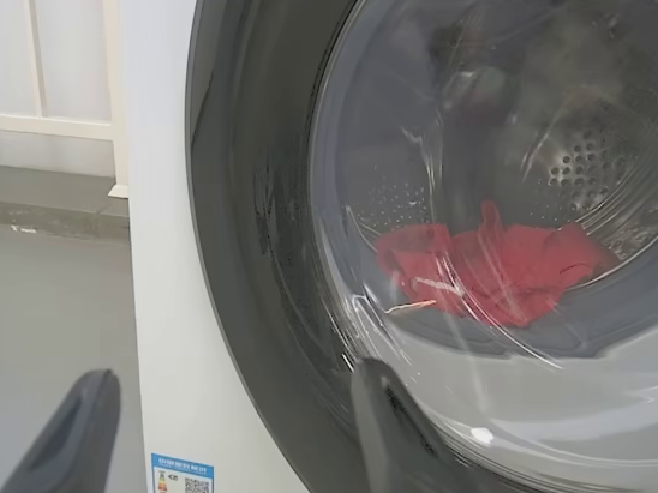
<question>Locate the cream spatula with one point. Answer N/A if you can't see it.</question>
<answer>N/A</answer>
<question>What's the camera's distance to the clothes located at x=494, y=272 in centimeters? Leave out the unit. Answer N/A if you can't see it.</question>
<answer>46.7</answer>
